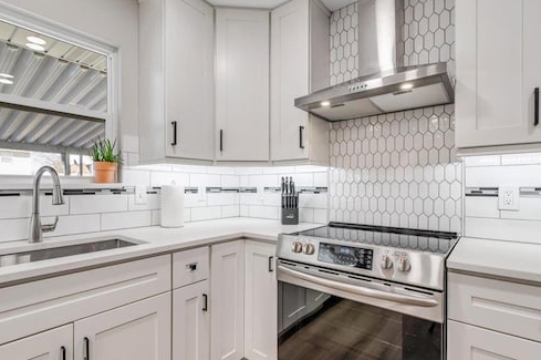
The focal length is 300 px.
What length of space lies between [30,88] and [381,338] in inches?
87.8

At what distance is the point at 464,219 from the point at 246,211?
1.64m

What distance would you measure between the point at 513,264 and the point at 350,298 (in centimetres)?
65

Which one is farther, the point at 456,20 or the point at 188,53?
the point at 188,53

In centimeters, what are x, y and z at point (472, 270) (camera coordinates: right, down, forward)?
(77, 35, 117)

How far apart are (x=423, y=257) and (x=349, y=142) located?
1087mm

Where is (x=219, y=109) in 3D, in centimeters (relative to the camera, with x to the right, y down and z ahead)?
(-38, -51, 215)

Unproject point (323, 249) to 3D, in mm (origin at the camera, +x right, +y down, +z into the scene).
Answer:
(267, 358, 1528)

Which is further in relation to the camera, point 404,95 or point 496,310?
point 404,95

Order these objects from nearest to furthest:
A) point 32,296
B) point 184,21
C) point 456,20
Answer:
point 32,296, point 456,20, point 184,21

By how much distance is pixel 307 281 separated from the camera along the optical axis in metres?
1.56

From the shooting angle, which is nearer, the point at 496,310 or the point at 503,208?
the point at 496,310

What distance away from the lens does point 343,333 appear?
1468 millimetres

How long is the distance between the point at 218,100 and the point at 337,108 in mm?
855

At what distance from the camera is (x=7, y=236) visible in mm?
1428

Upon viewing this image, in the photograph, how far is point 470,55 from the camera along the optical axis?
58.4 inches

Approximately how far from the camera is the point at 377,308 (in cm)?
136

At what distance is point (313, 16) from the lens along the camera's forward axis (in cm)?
207

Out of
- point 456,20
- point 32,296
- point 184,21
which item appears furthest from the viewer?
point 184,21

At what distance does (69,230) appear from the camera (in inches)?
65.1

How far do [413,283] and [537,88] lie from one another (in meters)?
0.98

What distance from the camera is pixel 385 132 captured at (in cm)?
202

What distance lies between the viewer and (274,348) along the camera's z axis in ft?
5.74
